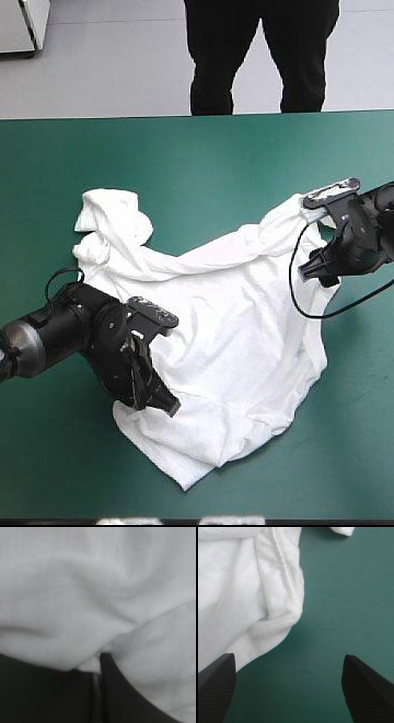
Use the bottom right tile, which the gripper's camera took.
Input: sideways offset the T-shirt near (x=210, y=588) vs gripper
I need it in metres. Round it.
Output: Left: 0.07 m
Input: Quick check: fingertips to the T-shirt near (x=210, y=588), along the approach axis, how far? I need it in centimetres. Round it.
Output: 6 cm
